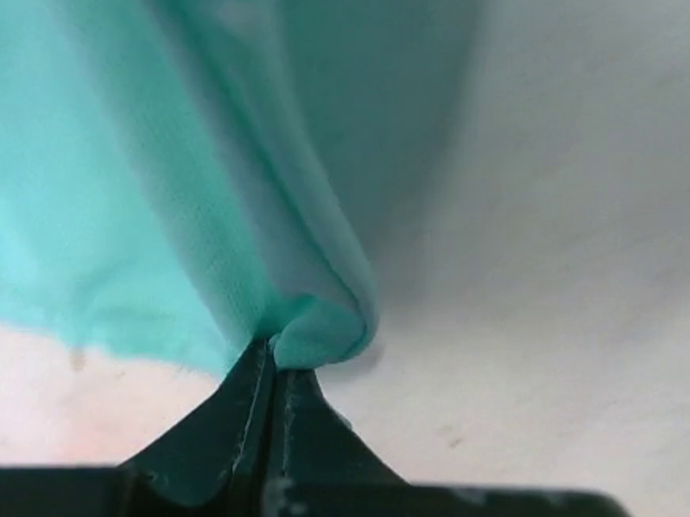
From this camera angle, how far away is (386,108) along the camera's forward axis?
0.382 feet

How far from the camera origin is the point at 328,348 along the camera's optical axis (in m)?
0.157

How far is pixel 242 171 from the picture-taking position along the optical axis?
0.139 meters

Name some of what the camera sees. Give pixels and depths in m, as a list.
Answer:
- cloth [114,139]: 0.145 m

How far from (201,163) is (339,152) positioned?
0.035m

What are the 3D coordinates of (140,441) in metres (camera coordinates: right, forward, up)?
(-0.087, 0.254, -0.078)

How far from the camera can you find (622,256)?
0.126m

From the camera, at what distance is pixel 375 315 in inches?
6.09

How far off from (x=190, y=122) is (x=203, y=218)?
27 millimetres

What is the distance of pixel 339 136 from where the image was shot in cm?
12.3

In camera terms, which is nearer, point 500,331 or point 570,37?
point 570,37

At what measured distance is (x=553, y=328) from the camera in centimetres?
14.5

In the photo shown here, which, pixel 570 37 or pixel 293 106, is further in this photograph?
pixel 293 106

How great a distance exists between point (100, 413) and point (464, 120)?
198 millimetres

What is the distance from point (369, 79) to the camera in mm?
114

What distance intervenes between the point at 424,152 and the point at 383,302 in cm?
4.5

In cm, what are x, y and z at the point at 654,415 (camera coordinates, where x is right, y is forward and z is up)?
(7.7, 15.7, -3.9)

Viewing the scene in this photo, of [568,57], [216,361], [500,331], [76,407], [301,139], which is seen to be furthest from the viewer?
[76,407]
